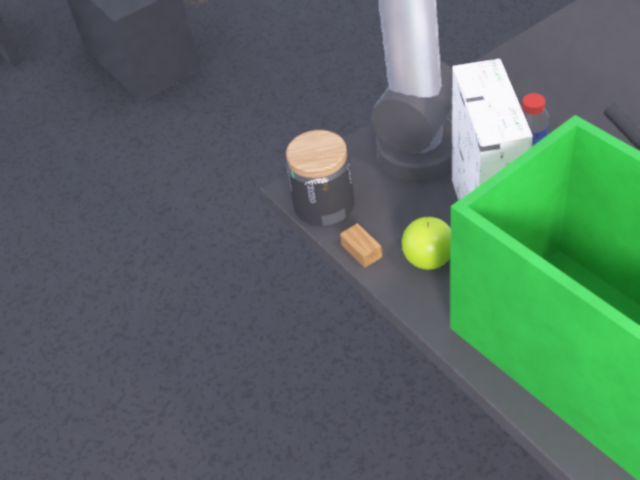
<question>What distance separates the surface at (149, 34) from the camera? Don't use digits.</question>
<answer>Two hundred forty centimetres</answer>
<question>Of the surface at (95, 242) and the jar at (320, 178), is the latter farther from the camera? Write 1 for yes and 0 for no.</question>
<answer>0</answer>
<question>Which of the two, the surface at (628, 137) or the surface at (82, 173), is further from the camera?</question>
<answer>The surface at (82, 173)</answer>
